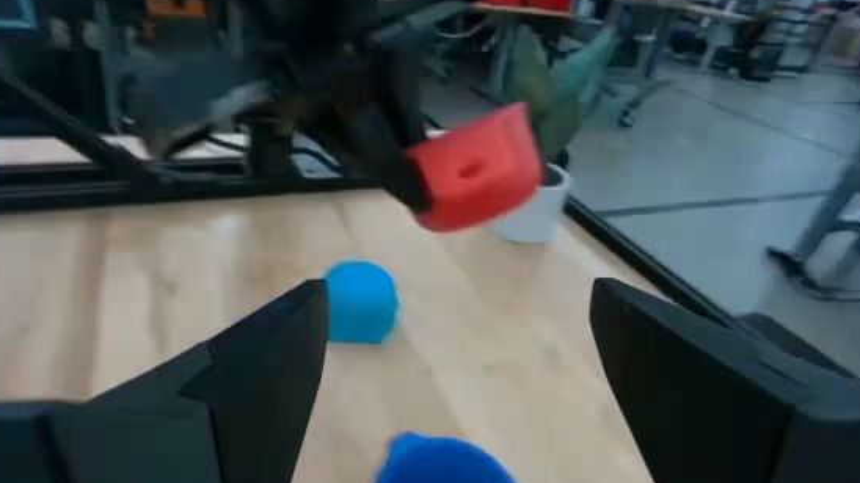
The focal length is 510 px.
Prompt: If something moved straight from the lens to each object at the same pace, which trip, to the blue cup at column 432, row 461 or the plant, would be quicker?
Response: the blue cup

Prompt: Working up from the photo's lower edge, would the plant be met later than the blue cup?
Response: yes

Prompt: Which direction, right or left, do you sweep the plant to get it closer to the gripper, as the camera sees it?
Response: left

